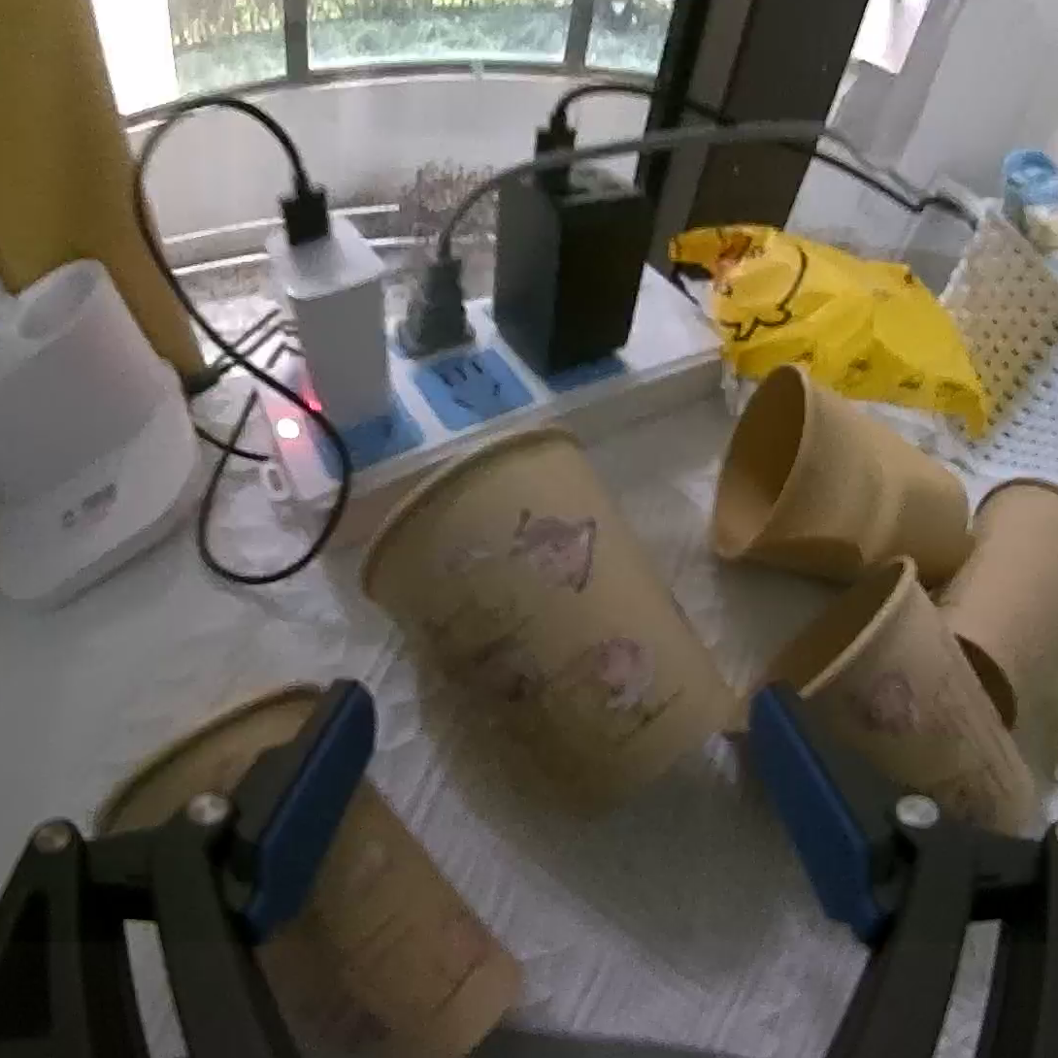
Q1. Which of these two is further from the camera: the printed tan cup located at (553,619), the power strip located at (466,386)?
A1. The power strip

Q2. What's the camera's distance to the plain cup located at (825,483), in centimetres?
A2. 15.8 centimetres

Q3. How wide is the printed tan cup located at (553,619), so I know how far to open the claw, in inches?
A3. 2.2 inches

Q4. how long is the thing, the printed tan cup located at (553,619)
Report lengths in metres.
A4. 0.083 metres

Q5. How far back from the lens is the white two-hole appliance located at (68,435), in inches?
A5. 6.4 inches

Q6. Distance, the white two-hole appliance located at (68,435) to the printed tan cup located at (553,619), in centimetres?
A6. 19.0 centimetres

